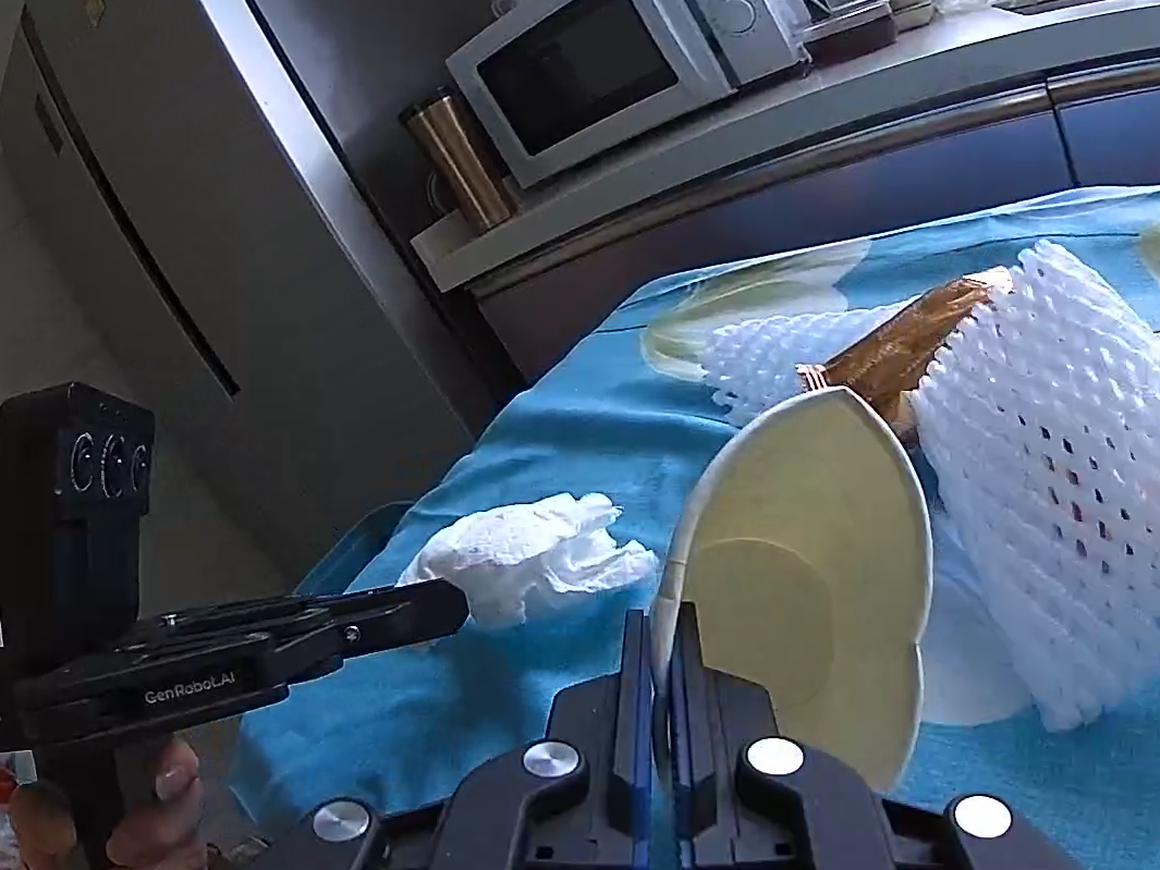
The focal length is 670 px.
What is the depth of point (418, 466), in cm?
94.1
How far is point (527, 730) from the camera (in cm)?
21.3
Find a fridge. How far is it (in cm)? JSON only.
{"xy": [211, 147], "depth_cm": 67.4}
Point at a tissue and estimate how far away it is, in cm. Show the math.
Pixel: (538, 555)
Opposite edges: (508, 506), (540, 619)
Apparent size = sqrt((540 - 508)^2 + (619 - 506)^2) = 117 px
True size: about 4.0 cm
Depth = focal length * true size / apparent size = 670 * 4.0 / 117 = 22.9 cm
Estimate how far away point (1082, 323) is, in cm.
14.2
